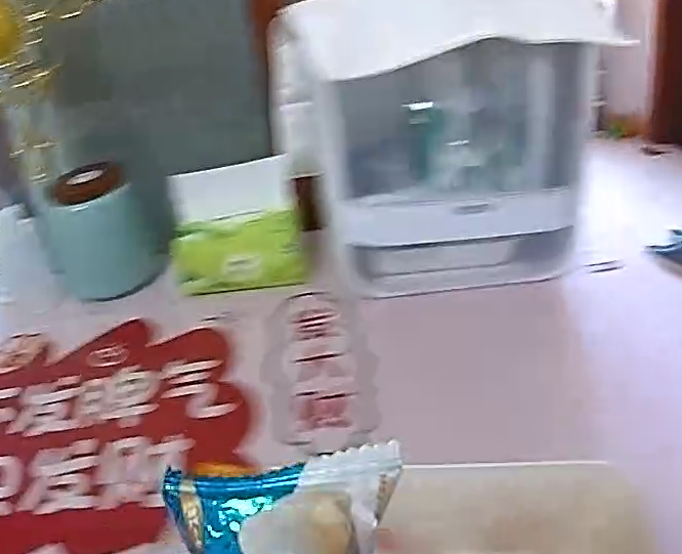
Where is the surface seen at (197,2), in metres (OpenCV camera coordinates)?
(-0.149, -0.312, 0.638)

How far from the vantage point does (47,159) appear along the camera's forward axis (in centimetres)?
69.6

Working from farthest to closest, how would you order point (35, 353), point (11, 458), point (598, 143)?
point (598, 143) > point (35, 353) > point (11, 458)

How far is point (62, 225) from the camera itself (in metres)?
0.625

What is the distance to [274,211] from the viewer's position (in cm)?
65.6

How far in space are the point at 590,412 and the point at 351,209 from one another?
0.874 feet

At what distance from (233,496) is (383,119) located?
1.532 ft

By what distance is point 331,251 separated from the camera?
710 millimetres

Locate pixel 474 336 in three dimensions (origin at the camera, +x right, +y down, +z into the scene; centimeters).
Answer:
(12.3, 5.2, 56.9)

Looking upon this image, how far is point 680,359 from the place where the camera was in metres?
0.523

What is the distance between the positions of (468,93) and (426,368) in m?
0.246

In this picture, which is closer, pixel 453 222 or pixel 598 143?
pixel 453 222

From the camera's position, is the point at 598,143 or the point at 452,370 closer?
the point at 452,370

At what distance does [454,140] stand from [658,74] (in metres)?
2.850

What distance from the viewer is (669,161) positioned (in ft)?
9.048

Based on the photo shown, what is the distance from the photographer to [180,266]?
636 millimetres

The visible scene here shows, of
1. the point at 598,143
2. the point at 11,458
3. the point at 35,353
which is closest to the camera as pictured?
the point at 11,458

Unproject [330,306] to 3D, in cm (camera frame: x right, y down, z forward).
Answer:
(-1.1, 2.9, 62.2)

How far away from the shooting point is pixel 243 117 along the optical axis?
72.0 centimetres

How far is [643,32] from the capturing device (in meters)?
2.754

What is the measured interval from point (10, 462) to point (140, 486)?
0.136 m

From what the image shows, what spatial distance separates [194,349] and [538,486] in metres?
0.359
